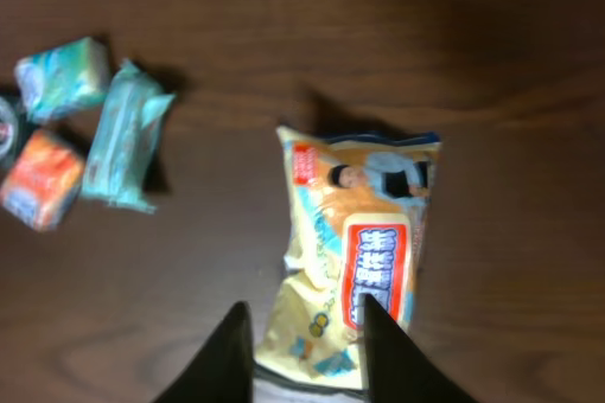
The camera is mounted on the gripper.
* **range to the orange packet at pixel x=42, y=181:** 33.7cm.
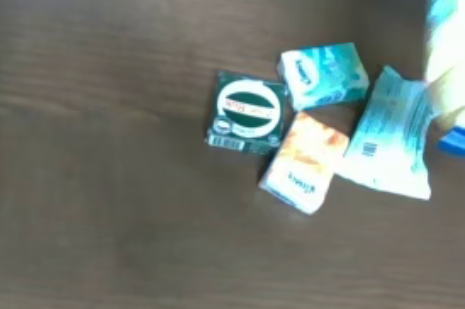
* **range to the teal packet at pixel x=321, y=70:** 49.6cm.
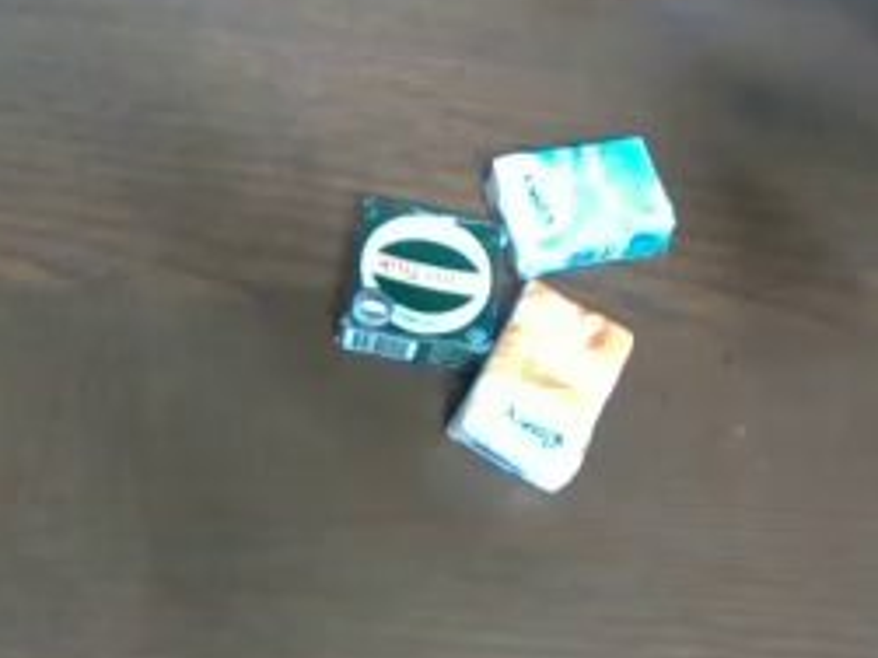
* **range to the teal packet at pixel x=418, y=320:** 47.2cm.
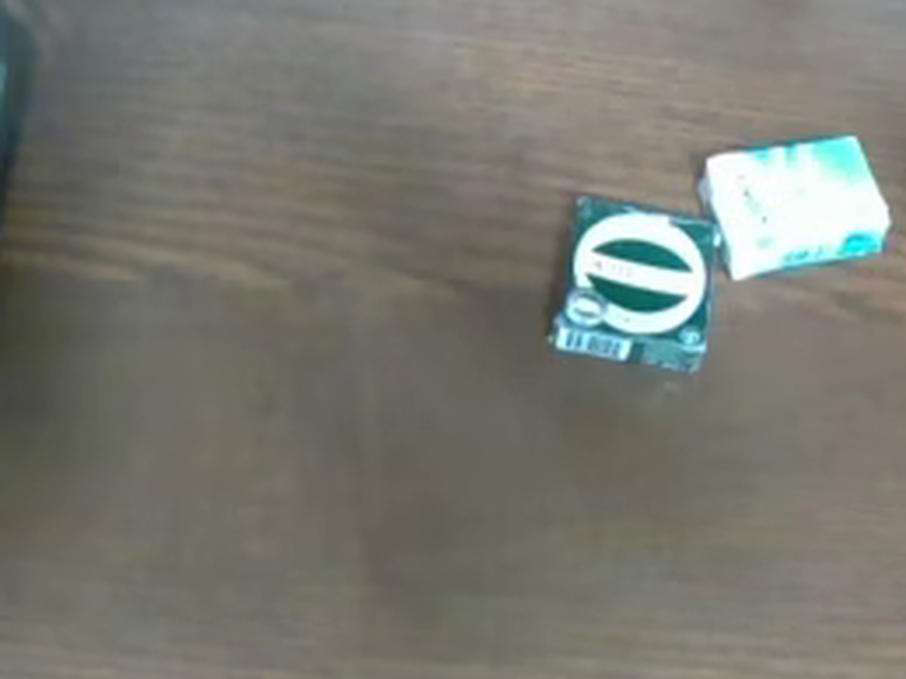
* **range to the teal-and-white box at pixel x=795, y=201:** 49.3cm.
